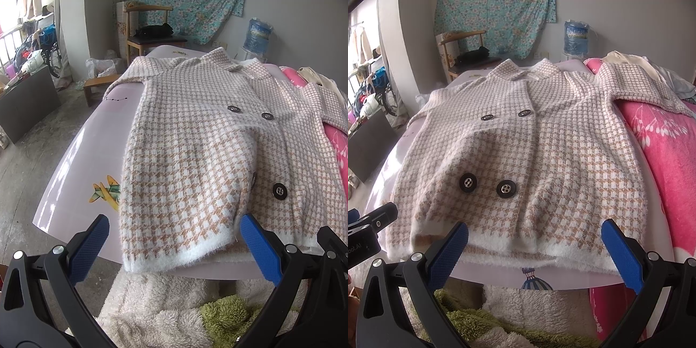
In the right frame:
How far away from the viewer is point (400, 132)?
133.9 centimetres

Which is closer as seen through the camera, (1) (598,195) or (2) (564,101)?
(1) (598,195)

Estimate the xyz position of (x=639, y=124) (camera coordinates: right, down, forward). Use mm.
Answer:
(260, -112, 288)

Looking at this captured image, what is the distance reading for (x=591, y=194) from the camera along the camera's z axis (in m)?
0.211

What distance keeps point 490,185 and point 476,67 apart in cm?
122.6

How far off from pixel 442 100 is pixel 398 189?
1.069 feet

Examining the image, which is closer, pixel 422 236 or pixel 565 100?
pixel 422 236

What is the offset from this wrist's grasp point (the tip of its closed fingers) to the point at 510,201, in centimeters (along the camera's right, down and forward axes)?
(-2.6, -0.4, 8.6)

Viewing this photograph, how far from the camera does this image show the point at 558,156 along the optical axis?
25.1 centimetres

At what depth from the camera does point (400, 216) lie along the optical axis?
0.217 meters

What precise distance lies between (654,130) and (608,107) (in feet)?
0.372

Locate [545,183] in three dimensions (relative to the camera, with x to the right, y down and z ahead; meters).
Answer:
(0.032, 0.013, 0.224)

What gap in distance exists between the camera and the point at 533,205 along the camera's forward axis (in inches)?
7.96

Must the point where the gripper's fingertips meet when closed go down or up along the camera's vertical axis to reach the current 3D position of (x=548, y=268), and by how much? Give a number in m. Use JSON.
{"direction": "down", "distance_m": 0.073}

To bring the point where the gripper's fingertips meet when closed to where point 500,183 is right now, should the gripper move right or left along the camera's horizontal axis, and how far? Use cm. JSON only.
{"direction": "left", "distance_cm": 4.0}

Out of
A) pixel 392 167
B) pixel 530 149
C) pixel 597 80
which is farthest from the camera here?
pixel 597 80

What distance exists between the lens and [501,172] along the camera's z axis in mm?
239

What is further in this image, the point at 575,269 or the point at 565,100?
the point at 565,100

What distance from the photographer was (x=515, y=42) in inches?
55.42

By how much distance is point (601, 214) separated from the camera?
0.633 feet

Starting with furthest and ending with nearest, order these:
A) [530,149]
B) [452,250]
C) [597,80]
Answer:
[597,80] → [530,149] → [452,250]

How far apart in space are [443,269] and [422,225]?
125mm

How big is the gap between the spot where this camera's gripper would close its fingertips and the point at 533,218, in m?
0.068

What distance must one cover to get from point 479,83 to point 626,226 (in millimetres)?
575

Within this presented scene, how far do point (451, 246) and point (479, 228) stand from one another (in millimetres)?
112

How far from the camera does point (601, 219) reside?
188 millimetres

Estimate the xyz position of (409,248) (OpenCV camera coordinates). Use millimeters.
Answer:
(-167, 108, 183)
